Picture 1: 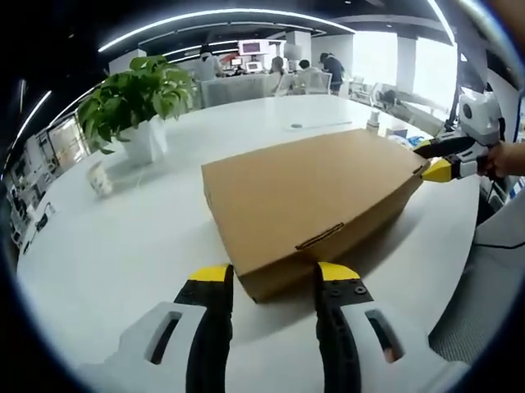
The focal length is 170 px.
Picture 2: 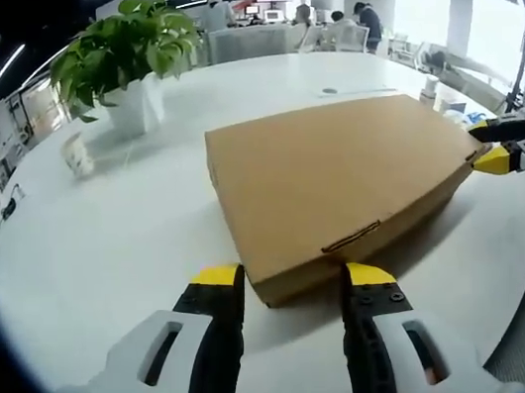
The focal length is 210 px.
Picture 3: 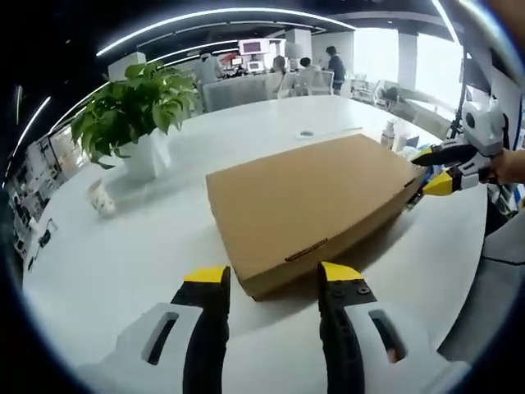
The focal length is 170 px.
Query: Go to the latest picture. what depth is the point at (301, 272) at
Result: around 152 millimeters
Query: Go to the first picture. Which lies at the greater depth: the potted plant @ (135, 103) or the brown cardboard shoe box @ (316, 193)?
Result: the potted plant
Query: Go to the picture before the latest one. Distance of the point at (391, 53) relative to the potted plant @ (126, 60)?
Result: around 4686 millimeters
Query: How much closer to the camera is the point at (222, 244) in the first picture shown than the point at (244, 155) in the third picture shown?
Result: 224 millimeters
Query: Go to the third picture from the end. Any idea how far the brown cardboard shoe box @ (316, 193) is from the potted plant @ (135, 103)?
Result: around 443 millimeters
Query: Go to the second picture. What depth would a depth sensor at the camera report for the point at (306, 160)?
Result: around 149 millimeters
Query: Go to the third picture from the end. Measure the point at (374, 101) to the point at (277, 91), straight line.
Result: around 2966 millimeters
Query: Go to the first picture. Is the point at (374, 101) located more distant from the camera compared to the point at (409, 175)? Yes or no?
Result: yes
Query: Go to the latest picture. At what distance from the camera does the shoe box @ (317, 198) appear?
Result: around 176 millimeters
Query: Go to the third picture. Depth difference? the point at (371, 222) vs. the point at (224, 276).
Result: around 75 millimeters
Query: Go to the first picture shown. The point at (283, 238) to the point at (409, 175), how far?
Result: around 169 millimeters
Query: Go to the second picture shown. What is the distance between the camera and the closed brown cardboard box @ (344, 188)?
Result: around 128 millimeters
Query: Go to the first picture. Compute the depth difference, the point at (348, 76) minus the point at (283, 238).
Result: around 3632 millimeters
